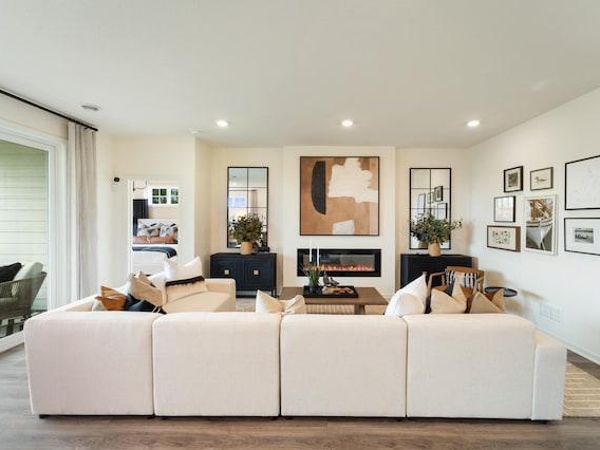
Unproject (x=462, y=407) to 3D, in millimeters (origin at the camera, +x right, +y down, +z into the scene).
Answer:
(1037, 1163, 2023)

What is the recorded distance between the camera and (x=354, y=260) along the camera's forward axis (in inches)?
219

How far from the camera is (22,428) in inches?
83.9

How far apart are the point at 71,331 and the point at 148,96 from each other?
2389 mm

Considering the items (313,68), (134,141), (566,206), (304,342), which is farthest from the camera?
(134,141)

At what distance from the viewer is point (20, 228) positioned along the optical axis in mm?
3704

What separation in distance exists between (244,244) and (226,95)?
2.72 m

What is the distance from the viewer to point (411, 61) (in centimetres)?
255

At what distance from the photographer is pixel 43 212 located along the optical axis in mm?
4003

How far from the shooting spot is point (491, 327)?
6.50ft

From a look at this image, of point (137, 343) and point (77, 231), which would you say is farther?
point (77, 231)

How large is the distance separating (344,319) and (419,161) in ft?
14.5

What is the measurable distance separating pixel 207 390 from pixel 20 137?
3.61 meters

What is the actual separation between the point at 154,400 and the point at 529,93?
4176mm

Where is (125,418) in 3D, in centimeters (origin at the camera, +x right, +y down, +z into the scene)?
(-115, 128, 218)

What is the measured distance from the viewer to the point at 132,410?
2.15 metres

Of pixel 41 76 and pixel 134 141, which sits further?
pixel 134 141

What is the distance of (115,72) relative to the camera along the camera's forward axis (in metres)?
2.85

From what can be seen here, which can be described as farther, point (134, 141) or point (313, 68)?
point (134, 141)

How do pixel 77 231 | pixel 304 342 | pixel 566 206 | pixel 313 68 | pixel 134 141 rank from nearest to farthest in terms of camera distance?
pixel 304 342, pixel 313 68, pixel 566 206, pixel 77 231, pixel 134 141

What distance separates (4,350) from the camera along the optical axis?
3414 mm

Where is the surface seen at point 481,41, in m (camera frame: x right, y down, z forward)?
(1.29, -1.30, 2.24)

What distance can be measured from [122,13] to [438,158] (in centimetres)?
510
